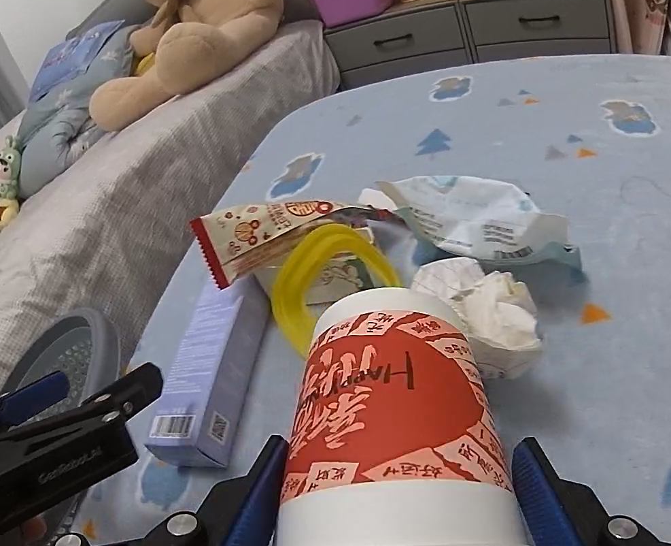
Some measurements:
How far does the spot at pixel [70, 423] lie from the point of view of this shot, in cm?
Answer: Approx. 13.2 centimetres.
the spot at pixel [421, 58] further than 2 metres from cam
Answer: Nope.
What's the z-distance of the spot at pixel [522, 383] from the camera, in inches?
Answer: Approx. 7.1 inches.
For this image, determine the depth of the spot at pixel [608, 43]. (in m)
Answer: Approx. 0.978 metres.
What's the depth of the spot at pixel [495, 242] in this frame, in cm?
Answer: Approx. 19.9 centimetres.
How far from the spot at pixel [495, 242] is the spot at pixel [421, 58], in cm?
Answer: Approx. 128.8 centimetres.
